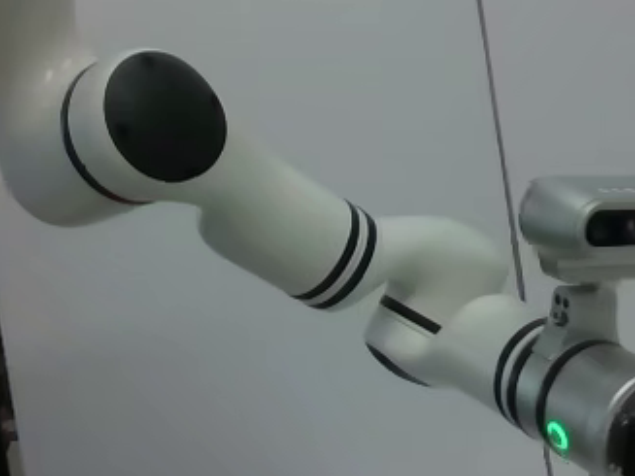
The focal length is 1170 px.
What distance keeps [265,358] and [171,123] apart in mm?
424

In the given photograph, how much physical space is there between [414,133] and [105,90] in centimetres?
42.4

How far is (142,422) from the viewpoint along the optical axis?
3.059ft

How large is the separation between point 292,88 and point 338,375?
0.229 meters

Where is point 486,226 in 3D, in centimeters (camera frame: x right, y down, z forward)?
(13.3, -0.9, 92.1)

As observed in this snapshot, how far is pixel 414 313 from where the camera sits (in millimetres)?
650

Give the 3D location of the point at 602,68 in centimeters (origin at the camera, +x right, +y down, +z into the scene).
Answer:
(22.4, -13.3, 91.0)

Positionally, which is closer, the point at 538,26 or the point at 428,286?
the point at 428,286

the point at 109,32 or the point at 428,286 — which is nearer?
the point at 428,286

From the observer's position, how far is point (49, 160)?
0.546 meters

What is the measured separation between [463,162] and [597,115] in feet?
0.369

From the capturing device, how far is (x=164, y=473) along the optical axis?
937 millimetres

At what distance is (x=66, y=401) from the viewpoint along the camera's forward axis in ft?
3.053

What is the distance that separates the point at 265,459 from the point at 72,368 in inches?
6.50

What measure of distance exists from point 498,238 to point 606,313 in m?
0.358

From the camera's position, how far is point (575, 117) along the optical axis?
0.913 meters

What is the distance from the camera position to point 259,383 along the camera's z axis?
0.931 meters

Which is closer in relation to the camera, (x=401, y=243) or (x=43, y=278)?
(x=401, y=243)

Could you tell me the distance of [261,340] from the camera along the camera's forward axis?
92.7 centimetres

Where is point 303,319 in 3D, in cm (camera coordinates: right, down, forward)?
(-1.1, 6.4, 92.6)

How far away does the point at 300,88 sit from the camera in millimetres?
907
